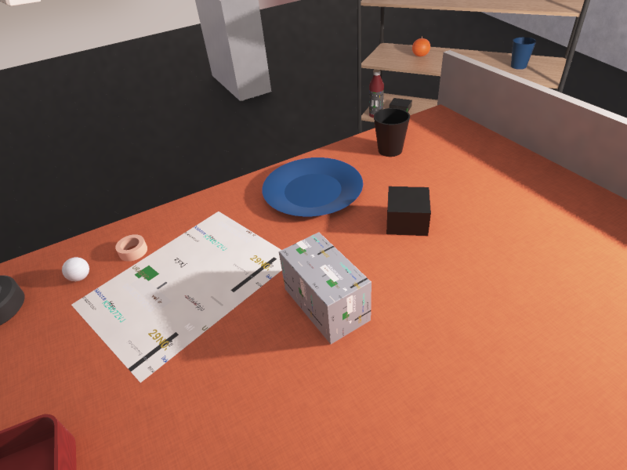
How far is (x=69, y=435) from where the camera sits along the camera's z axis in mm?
526

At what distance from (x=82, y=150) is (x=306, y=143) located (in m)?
1.408

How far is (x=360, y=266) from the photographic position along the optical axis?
0.720 metres

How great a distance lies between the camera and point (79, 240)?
0.824 m

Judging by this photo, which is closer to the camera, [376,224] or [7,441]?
[7,441]

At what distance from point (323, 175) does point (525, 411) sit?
563mm

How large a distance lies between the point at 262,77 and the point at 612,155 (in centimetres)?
269.1

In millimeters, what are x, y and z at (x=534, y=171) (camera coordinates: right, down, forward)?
(437, -126, 879)

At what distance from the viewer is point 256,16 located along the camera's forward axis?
2877 millimetres

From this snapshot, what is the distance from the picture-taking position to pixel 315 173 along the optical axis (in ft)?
3.028

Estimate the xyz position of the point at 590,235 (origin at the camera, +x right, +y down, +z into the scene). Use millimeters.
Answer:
(457, 1, 734)

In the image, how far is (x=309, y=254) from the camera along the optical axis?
2.068ft

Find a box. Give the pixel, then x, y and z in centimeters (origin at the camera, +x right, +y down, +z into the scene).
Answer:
[408, 211], at (15.7, -3.9, 73.4)

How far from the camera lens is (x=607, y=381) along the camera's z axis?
0.544m

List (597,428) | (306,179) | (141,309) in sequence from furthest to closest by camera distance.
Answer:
(306,179)
(141,309)
(597,428)

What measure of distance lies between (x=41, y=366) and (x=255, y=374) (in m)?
0.305

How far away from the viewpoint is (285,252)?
2.089ft

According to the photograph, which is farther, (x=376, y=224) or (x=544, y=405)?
(x=376, y=224)
